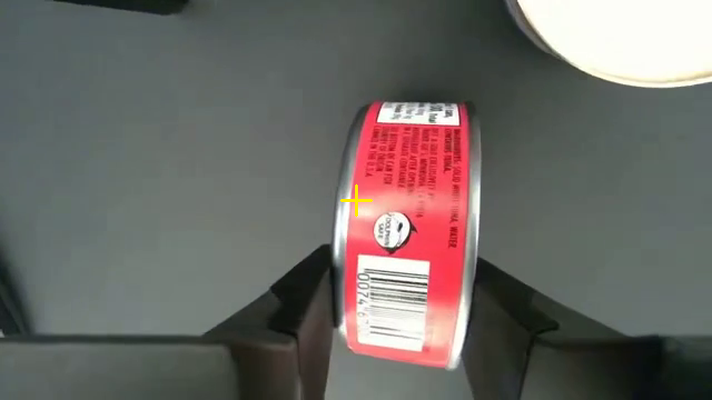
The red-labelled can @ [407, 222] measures 3.3 cm across.
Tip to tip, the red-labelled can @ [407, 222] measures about 6.8 cm.
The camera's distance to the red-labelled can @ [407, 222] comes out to 8.2 cm.
